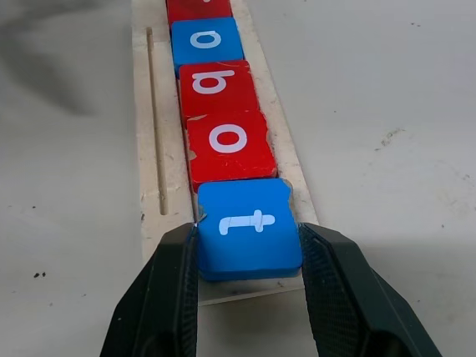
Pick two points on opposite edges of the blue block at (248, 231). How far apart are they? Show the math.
Real size ≈ 3.0 cm
Endpoints: (246, 180), (251, 278)
Size in the image = √((251 - 246)² + (278 - 180)²) = 98 px
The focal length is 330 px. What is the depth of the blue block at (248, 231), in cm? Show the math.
Depth = focal length × real size / size in the image = 330 × 3.0 / 98 = 10.1 cm
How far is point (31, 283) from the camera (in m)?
0.108
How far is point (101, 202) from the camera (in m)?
0.121
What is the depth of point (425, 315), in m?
0.100
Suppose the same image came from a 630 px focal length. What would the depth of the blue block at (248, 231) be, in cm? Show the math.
Depth = focal length × real size / size in the image = 630 × 3.0 / 98 = 19.3 cm
